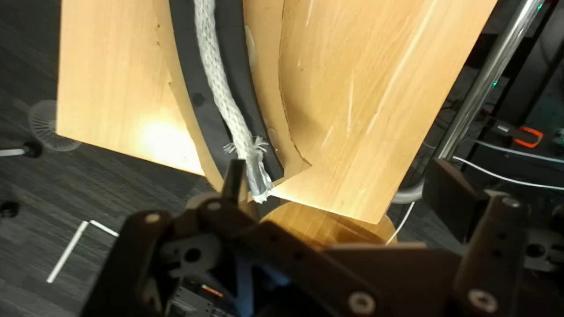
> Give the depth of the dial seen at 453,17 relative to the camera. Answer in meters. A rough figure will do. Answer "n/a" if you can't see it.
n/a
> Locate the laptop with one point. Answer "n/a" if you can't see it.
n/a
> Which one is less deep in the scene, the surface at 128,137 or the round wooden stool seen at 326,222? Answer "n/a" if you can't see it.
surface at 128,137
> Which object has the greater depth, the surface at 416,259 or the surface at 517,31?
surface at 517,31
